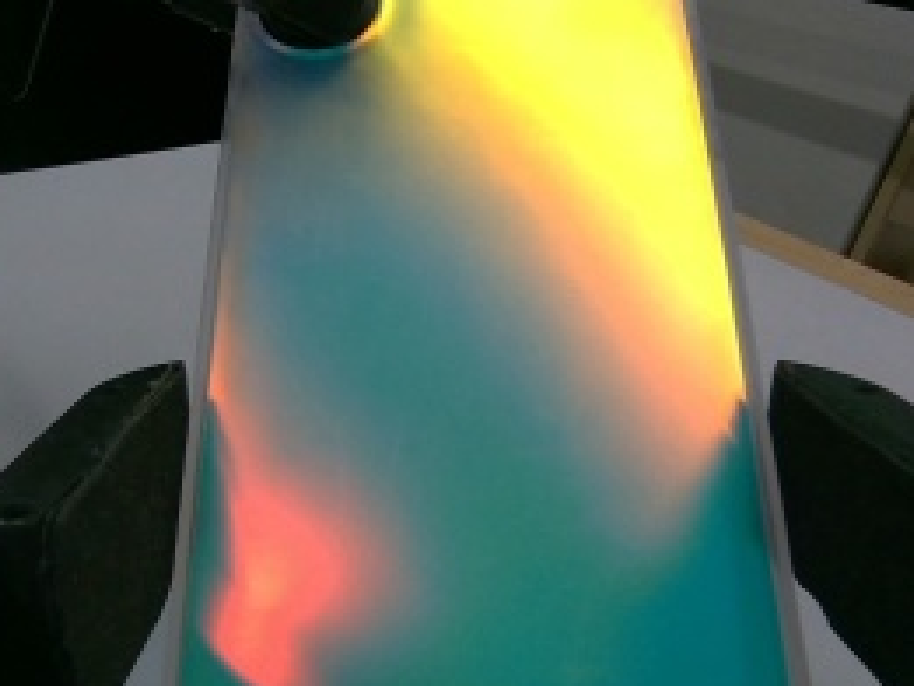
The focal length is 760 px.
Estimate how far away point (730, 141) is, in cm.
145.8
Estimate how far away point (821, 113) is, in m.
1.321
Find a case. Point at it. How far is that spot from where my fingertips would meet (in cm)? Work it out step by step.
Where the fingertips would meet: pixel (471, 403), depth ≈ 11.2 cm
Case: pixel (460, 467), depth ≈ 8.4 cm
Ahead = object depth - fingertip depth = 8.4 - 11.2 = -2.8 cm
Right of the fingertips ≈ -0.3 cm
Down from the fingertips ≈ 0.5 cm
Total distance = √(ahead² + right² + down²) = √((-2.8)² + (-0.3)² + 0.5²) = 2.9 cm
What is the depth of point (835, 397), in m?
0.077
